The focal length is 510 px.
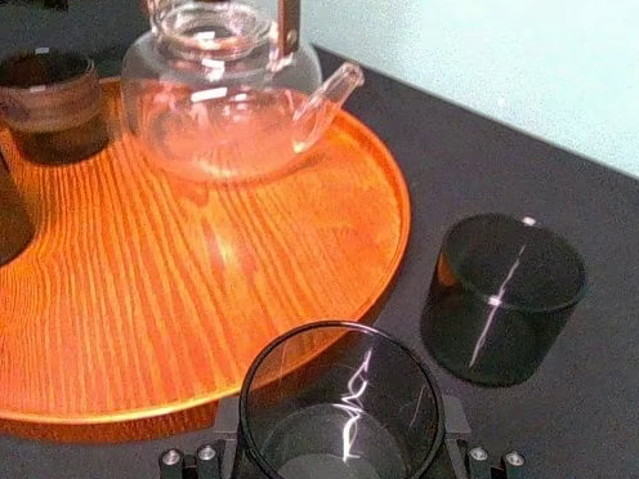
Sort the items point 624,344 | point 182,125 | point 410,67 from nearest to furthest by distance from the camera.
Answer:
point 624,344 < point 182,125 < point 410,67

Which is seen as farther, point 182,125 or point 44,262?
point 182,125

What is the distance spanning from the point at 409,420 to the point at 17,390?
0.180m

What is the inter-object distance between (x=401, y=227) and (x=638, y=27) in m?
0.227

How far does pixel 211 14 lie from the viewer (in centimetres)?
32.6

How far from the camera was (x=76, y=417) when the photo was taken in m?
0.207

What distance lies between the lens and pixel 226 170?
339 mm

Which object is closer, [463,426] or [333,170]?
[463,426]

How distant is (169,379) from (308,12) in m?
0.463

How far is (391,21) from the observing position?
1.640 feet

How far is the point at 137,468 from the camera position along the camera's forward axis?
21.1cm

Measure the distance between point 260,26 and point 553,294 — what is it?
0.785 feet

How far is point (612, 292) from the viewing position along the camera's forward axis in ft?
0.989

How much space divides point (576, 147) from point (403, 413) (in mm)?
339

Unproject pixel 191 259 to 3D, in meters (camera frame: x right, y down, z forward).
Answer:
(-0.076, 0.012, 0.303)

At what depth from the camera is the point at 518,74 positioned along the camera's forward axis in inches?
17.13

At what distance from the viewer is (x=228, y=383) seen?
23.9 cm

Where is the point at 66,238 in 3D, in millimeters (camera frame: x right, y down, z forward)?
(-156, 0, 312)

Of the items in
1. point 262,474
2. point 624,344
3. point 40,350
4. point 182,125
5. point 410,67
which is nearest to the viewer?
point 262,474

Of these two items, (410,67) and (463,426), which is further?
(410,67)

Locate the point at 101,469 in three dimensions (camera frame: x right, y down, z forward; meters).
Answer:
(-0.093, 0.098, 0.210)

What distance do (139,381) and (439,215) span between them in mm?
220

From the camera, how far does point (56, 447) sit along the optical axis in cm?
21.6
